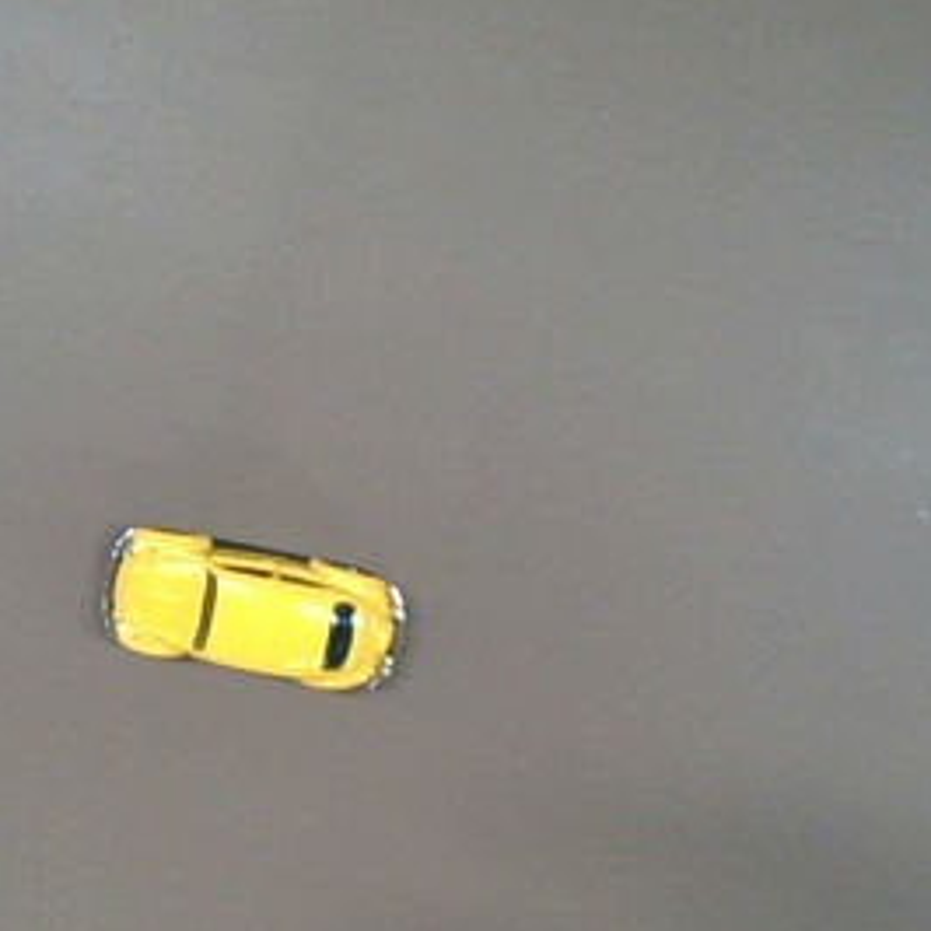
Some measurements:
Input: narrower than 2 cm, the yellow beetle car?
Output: No.
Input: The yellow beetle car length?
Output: I'd say 11.1 cm.
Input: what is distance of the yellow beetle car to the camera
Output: Roughly 49.1 cm from the viewpoint.
